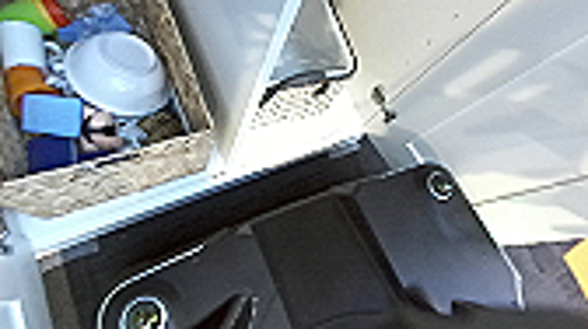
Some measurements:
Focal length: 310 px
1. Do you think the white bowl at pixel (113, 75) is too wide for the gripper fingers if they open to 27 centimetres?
no
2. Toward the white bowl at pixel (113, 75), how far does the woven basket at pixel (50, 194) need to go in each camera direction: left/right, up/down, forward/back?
5.4 centimetres right; 20.1 centimetres up; 7.3 centimetres forward
